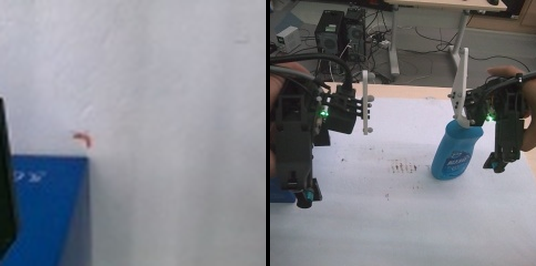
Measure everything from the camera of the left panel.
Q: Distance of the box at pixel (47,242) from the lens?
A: 0.25 metres
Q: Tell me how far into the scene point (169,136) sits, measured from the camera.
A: 0.33 metres
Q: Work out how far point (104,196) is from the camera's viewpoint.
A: 0.34 metres
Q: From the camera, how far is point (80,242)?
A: 0.30 metres
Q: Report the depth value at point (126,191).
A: 0.34 metres
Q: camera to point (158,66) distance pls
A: 0.31 metres
